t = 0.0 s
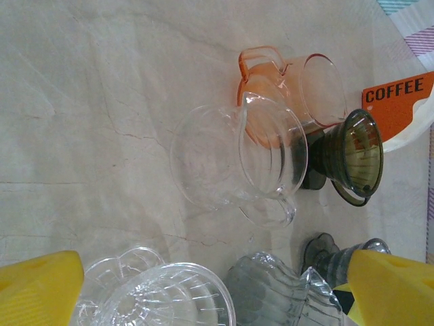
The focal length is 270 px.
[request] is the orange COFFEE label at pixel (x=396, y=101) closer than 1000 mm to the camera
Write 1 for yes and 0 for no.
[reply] 1
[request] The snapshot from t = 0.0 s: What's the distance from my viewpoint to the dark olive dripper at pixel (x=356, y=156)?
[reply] It's roughly 359 mm from the lens.
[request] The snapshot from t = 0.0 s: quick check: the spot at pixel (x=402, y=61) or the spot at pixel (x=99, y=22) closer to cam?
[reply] That would be the spot at pixel (x=99, y=22).
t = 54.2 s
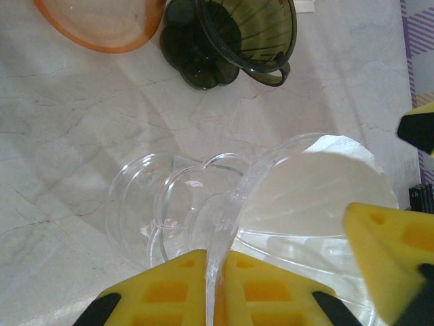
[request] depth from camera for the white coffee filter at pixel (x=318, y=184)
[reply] Roughly 130 mm from the viewpoint.
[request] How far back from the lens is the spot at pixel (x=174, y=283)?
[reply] Depth: 70 mm.
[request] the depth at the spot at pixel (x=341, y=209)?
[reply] It's roughly 137 mm from the lens.
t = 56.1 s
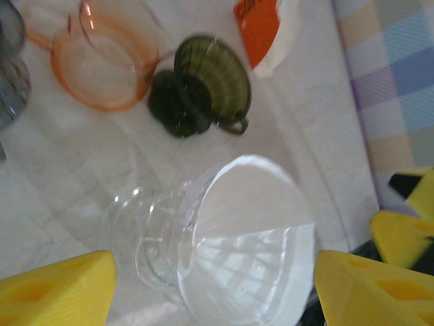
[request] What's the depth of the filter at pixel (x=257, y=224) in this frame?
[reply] Roughly 196 mm from the viewpoint.
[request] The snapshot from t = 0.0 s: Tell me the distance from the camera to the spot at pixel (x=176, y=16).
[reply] The depth is 272 mm.
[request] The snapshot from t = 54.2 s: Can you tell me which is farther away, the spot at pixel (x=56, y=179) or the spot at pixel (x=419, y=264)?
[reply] The spot at pixel (x=56, y=179) is further.
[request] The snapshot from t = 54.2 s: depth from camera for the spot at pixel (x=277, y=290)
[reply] About 70 mm from the camera.
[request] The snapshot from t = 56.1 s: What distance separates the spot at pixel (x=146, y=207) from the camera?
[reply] Around 306 mm.
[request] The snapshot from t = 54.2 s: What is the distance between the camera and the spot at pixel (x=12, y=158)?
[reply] That's 190 mm.
